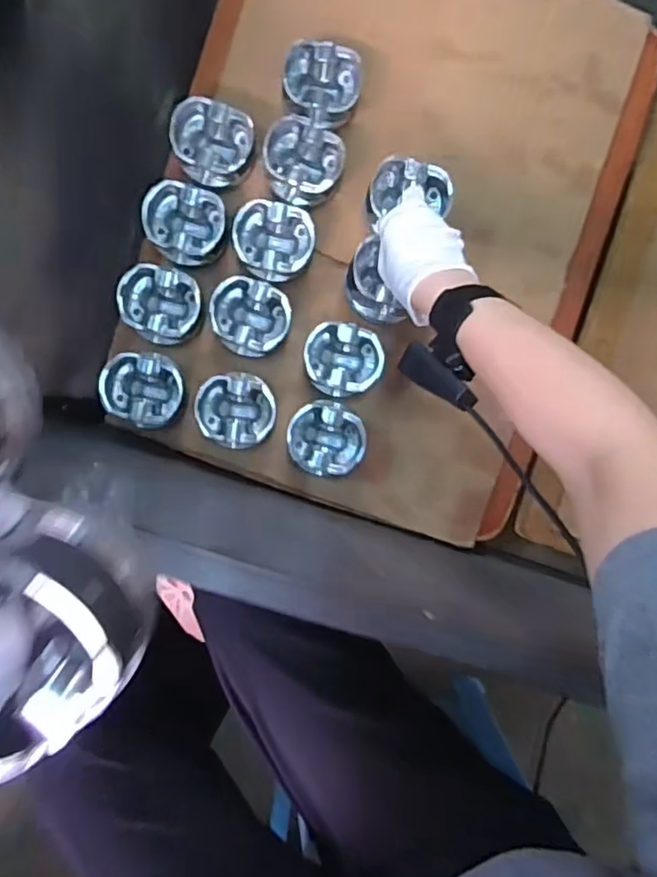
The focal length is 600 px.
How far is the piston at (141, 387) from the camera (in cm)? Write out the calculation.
Endpoints: (98, 391), (184, 391)
Real span: about 9.7 cm
Span in pixels = 184 - 98 = 86 px
Depth = focal length * real span / span in pixels = 600 * 9.7 / 86 = 67.7 cm
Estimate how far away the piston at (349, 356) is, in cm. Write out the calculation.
Endpoints: (303, 360), (385, 360)
Real span: about 9.3 cm
Span in pixels = 385 - 303 = 82 px
Depth = focal length * real span / span in pixels = 600 * 9.3 / 82 = 68.0 cm
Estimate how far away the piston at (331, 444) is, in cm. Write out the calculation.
Endpoints: (286, 438), (367, 438)
Real span: about 9.2 cm
Span in pixels = 367 - 286 = 81 px
Depth = focal length * real span / span in pixels = 600 * 9.2 / 81 = 68.1 cm
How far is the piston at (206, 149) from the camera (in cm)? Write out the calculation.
Endpoints: (210, 98), (210, 189)
Real span: about 9.9 cm
Span in pixels = 189 - 98 = 91 px
Depth = focal length * real span / span in pixels = 600 * 9.9 / 91 = 65.3 cm
